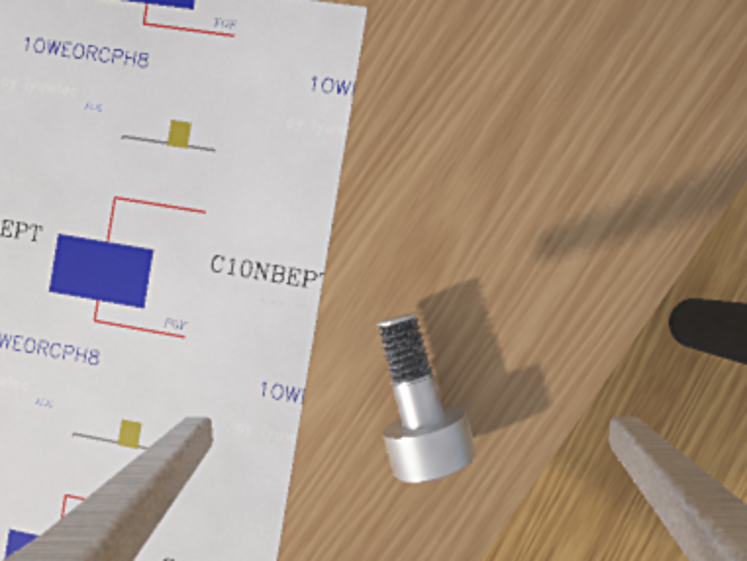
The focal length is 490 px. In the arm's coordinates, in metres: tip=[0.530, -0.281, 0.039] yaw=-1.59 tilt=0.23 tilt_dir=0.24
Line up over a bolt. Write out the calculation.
Bolt: at (424, 426)
Spot straight below the gripper: (418, 383)
Gap right in the image ≈ 0.001 m
Gap up in the image ≈ -0.014 m
Image right, in the arm's axes = (cos(yaw), sin(yaw)) = (cos(-1.59), sin(-1.59)) = (-0.019, -1.000)
Image up, in the arm's axes = (-sin(yaw), cos(yaw)) = (1.000, -0.019)
Move = gap right × image right + gap up × image up = 0.001 × (-0.019, -1.000) + (-0.014) × (1.000, -0.019) = (-0.014, -0.001) m
Target = tip + move = (0.530, -0.281) + (-0.014, -0.001) = (0.516, -0.282) m
Distance to move = √((-0.014)² + (-0.001)²) = 0.014 m
Lined up before moving (within 0.02 m)? 0.014 < 0.02, so yes
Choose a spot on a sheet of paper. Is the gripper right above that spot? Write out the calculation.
Sheet of paper: at (71, 310)
Spot straight below the gripper: (418, 383)
Gap right in the image ≈ -0.142 m
Gap up in the image ≈ 0.022 m
Image right, in the arm's axes = (cos(yaw), sin(yaw)) = (cos(-1.59), sin(-1.59)) = (-0.019, -1.000)
Image up, in the arm's axes = (-sin(yaw), cos(yaw)) = (1.000, -0.019)
Move = gap right × image right + gap up × image up = -0.142 × (-0.019, -1.000) + 0.022 × (1.000, -0.019) = (0.025, 0.142) m
Target = tip + move = (0.530, -0.281) + (0.025, 0.142) = (0.555, -0.139) m
Distance to move = √(0.025² + 0.142²) = 0.144 m
Lined up (within 0.02 m)? 0.144 ≥ 0.02, so no
